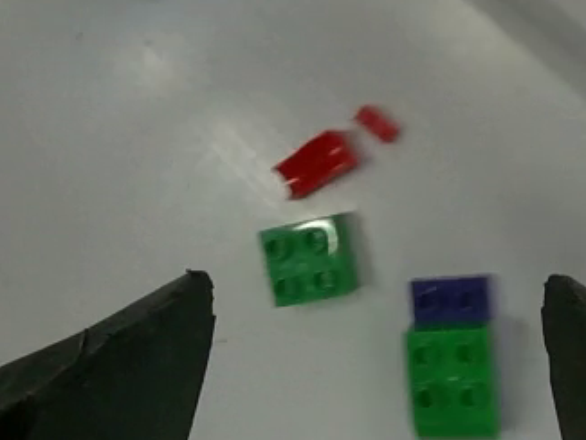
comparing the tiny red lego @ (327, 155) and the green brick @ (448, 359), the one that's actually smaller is the tiny red lego.
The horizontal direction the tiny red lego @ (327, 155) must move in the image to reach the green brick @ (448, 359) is right.
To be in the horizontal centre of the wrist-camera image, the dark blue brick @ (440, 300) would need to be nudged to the left.
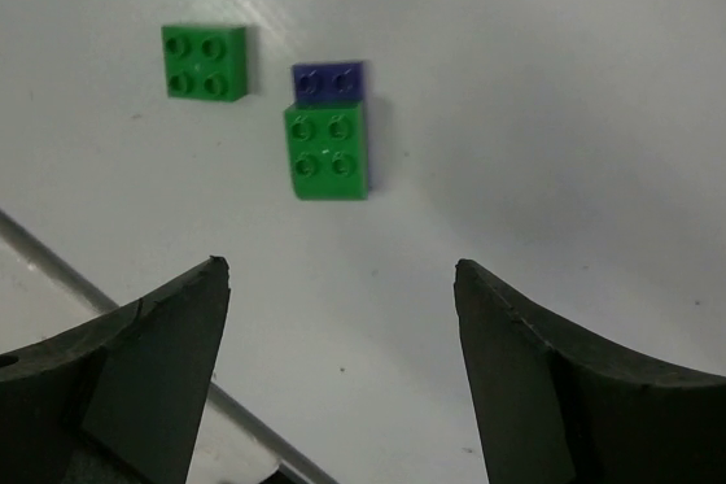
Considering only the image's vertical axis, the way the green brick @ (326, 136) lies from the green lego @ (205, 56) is down.
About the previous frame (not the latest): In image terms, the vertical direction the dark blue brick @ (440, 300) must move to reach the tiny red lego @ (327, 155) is up.
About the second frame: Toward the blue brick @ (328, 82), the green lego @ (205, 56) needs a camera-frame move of 52mm right, 9mm down and 9mm forward.
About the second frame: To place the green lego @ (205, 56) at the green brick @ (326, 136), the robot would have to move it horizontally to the right in the image.
